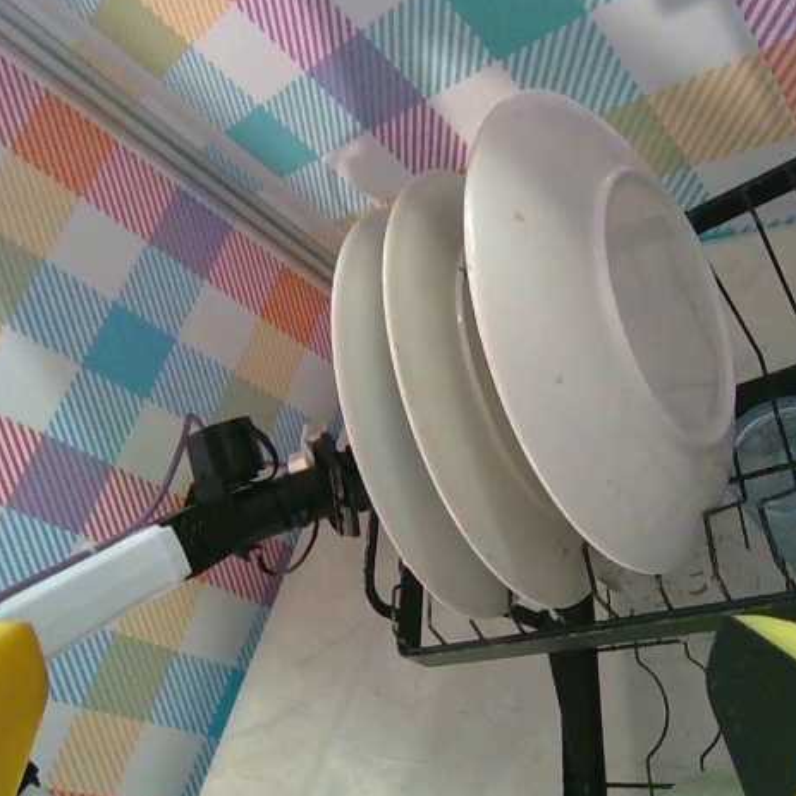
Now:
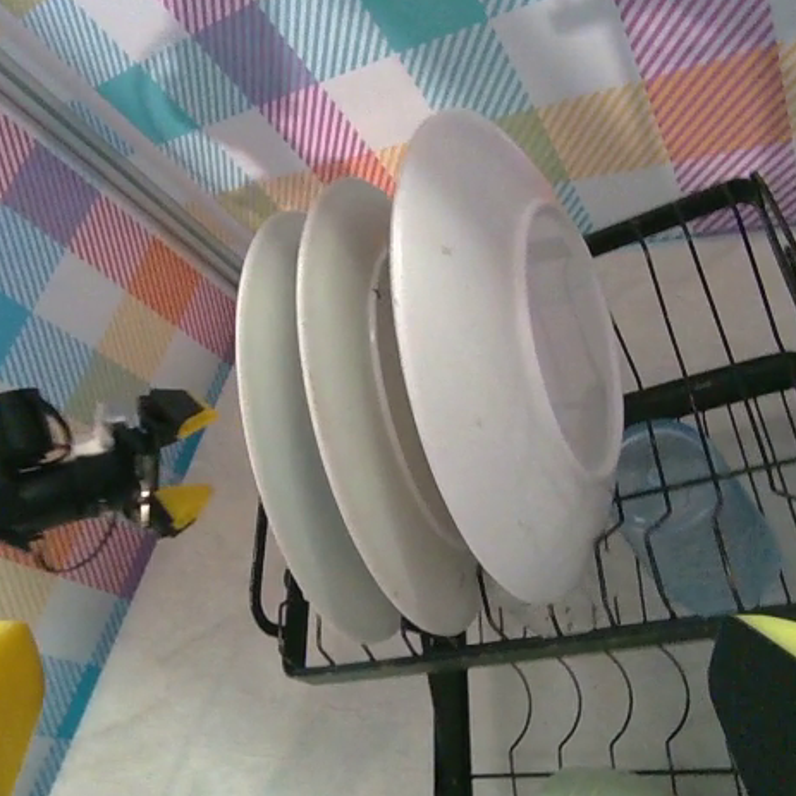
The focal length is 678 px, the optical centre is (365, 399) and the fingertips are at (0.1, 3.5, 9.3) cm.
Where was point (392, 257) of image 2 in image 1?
[465, 227]
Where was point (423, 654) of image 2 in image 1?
[532, 632]
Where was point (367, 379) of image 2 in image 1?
[454, 351]
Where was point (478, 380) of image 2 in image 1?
[555, 339]
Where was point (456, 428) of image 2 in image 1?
[533, 384]
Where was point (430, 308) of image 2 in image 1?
[503, 271]
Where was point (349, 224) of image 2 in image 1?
[434, 209]
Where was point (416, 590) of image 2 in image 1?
[513, 556]
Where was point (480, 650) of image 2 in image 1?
[589, 627]
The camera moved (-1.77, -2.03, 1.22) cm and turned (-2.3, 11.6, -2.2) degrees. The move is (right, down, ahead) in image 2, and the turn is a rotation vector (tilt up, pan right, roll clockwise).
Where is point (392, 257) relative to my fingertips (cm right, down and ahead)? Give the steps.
In image 1: (465, 227)
Lens distortion: small
Corrected for the turn = (465, 227) rotated by (2.3, -11.6, 2.2) degrees = (334, 201)
Disparity in x = 334 - 392 = -58 px
Pixels from centre = 334 - 365 = -31 px
Depth = (focal length * move right - pixels from centre * move ahead) / disparity = (678 * (-1.77) - (-31) * 1.22) / (-58) = (-1200.06 - (-37.82)) / (-58) = -1162.24 / (-58) = 20.0 cm
Right of the camera = (x - centre x) * depth / focal length = (392 - 365) * 20.0 / 678 = 0.8 cm
Down from the camera = (y - centre y) * depth / focal length = (257 - 399) * 20.0 / 678 = -4.2 cm
From the fingertips = (right, down, depth) - fingertips = (0.8, -4.2, 20.0) - (0.1, 3.5, 9.3) = (0.7, -7.7, 10.7) cm
Between the fingers? no
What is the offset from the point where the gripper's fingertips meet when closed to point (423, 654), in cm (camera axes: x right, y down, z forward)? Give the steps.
In image 1: (532, 632)
Lens distortion: small
Corrected for the turn = (532, 632) rotated by (2.3, -11.6, 2.2) degrees = (382, 600)
Disparity in y = 600 - 654 = -54 px
Pixels from centre = 600 - 399 = 201 px
Depth = (focal length * move down - pixels from centre * move ahead) / disparity = (678 * (-2.03) - 201 * 1.22) / (-54) = (-1376.34 - 245.22) / (-54) = -1621.56 / (-54) = 30.0 cm
Right of the camera = (x - centre x) * depth / focal length = (423 - 365) * 30.0 / 678 = 2.6 cm
Down from the camera = (y - centre y) * depth / focal length = (654 - 399) * 30.0 / 678 = 11.3 cm
From the fingertips = (right, down, depth) - fingertips = (2.6, 11.3, 30.0) - (0.1, 3.5, 9.3) = (2.5, 7.8, 20.7) cm
Between the fingers? no
